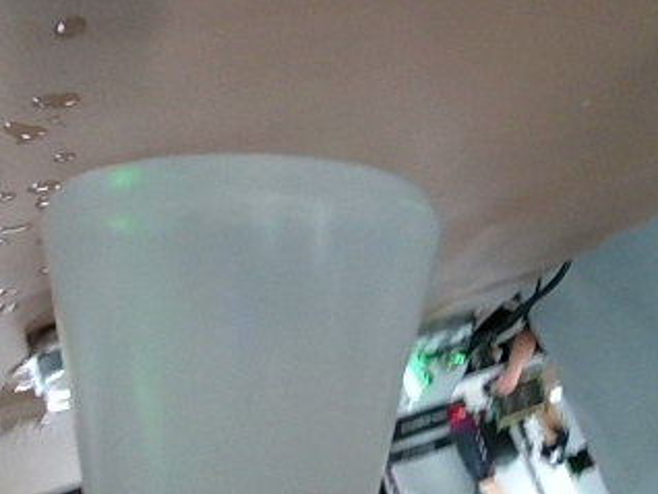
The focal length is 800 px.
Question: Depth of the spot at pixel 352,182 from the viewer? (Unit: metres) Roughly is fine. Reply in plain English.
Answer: The range from the camera to the spot at pixel 352,182 is 0.12 m.

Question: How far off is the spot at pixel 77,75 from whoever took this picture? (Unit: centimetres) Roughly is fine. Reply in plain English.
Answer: The spot at pixel 77,75 has a depth from the camera of 31 cm.

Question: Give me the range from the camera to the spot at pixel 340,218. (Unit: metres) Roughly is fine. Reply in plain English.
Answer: The spot at pixel 340,218 has a depth from the camera of 0.12 m.

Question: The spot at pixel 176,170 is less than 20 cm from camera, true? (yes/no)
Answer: Yes.

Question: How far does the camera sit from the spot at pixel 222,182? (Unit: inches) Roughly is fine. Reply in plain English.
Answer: The distance from the camera to the spot at pixel 222,182 is 4 in.

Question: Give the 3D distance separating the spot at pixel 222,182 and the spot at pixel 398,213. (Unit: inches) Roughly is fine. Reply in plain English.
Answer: The distance separating the spot at pixel 222,182 and the spot at pixel 398,213 is roughly 1 in.

